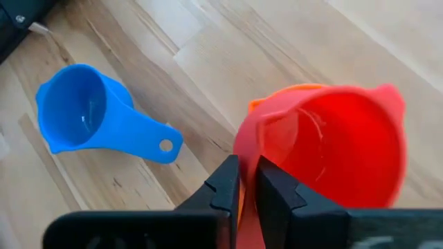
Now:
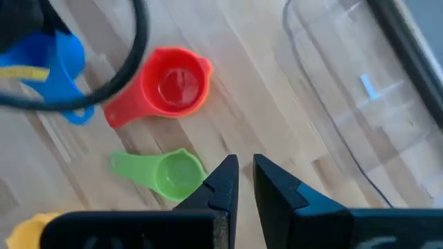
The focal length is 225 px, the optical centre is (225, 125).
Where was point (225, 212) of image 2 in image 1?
on the gripper
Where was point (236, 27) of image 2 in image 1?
[375, 30]
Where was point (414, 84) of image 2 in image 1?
out of view
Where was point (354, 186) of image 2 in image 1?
out of view
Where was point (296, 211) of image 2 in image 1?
on the gripper
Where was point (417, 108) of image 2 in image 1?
out of view
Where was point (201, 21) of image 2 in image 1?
[308, 38]
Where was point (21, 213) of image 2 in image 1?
out of view
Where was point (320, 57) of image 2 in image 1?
out of view
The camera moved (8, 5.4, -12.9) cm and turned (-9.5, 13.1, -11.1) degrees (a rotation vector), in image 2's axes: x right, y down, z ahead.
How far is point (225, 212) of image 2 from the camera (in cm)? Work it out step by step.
Same point in image 1: it moves with the camera, so can't triangulate
Depth ≈ 5.7 cm
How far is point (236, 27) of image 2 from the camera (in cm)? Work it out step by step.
Same point in image 1: (375, 30)
Lens distortion: small
Without the rotation = (375, 30) rotated by (9.5, -13.1, 11.1) degrees = (335, 23)
Parallax in x = 335 − 236 = 99 px
Pixels from centre = 335 − 225 = 110 px
Depth = (focal length × move right − pixels from centre × move ahead) ÷ parallax = (225 × 8 − 110 × (-12.9)) ÷ 99 = (1800 − (-1419)) ÷ 99 = 3219 ÷ 99 = 32.5 cm
